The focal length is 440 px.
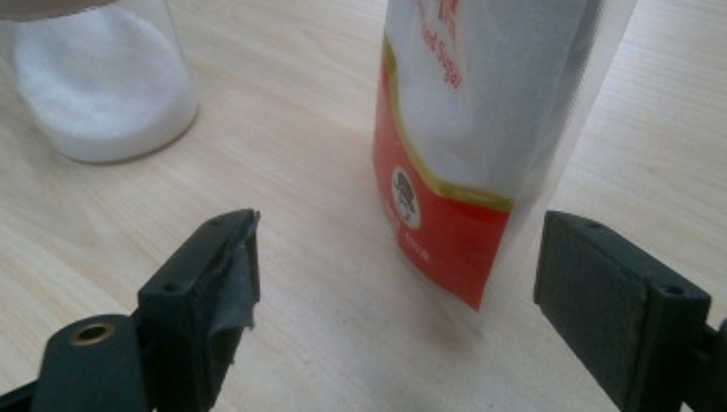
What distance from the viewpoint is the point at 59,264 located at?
0.177 m

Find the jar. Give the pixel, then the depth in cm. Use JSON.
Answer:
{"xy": [94, 59], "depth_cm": 18.1}

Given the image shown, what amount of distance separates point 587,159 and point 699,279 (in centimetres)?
7.2

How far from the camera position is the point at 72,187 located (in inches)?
8.16

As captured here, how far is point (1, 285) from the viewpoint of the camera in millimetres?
170

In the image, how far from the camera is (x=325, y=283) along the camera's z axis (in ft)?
0.557

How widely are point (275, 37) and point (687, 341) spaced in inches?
11.66

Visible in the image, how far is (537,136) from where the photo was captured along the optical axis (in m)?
0.095

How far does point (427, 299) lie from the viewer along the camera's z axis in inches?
6.49

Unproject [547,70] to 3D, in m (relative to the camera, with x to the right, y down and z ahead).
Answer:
(0.035, -0.026, 0.084)

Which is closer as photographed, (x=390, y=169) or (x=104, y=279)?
(x=390, y=169)

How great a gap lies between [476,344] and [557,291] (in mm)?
66

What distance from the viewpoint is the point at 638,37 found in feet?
0.983

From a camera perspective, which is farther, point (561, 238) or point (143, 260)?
point (143, 260)

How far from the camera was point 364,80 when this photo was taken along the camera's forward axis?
0.876 ft

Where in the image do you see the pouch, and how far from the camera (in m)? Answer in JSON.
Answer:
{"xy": [476, 114], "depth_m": 0.101}

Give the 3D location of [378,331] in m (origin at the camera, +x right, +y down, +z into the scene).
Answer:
(0.005, 0.044, 0.156)

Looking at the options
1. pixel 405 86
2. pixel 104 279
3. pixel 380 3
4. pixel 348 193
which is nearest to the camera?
pixel 405 86

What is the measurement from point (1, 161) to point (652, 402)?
28.1 cm
